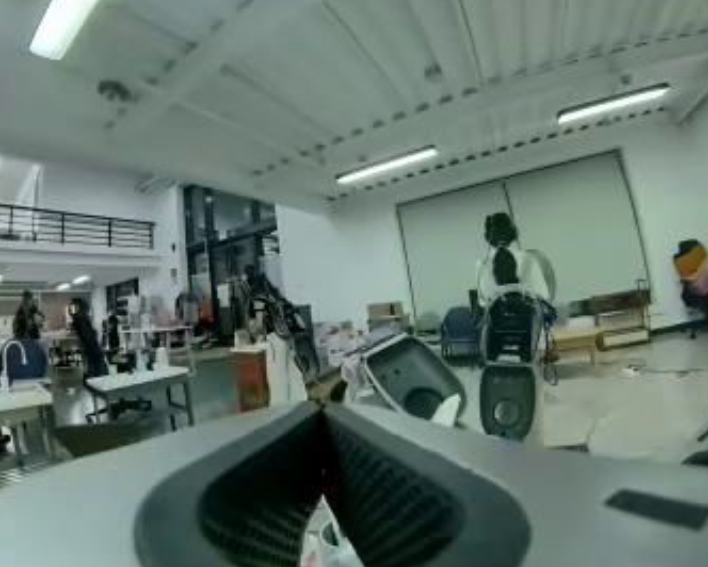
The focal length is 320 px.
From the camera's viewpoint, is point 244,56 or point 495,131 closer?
point 244,56

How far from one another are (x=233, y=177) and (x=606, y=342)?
5.201 meters

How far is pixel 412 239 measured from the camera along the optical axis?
194.99 inches

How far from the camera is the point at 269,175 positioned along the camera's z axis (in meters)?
3.944

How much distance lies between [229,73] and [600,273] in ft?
16.853

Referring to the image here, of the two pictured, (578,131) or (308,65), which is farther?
(578,131)

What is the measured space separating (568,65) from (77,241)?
7947 mm

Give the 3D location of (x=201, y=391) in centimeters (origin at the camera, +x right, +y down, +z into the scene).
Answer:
(-200.9, 149.0, 398.5)

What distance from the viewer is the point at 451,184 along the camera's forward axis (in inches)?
180.84

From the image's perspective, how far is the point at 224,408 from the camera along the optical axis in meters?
3.503

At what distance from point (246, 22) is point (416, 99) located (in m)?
1.794

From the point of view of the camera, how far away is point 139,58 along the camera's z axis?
1.534m

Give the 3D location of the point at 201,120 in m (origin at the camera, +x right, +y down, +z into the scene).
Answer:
(-1.360, -1.458, 2.468)

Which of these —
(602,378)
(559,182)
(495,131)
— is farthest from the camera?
(559,182)

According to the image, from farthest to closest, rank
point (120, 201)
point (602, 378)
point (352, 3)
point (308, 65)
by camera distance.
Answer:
point (120, 201) > point (602, 378) > point (308, 65) > point (352, 3)

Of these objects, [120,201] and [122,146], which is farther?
[120,201]

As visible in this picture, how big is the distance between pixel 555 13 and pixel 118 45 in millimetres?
3009

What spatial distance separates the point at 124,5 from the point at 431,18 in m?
1.893

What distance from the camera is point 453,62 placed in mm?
2206

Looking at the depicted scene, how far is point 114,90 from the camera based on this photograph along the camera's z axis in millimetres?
1322

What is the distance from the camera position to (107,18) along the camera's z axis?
114.1 centimetres

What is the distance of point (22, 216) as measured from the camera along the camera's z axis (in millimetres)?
4667

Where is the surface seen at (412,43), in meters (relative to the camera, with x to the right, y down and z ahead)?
(0.461, -1.708, 1.945)
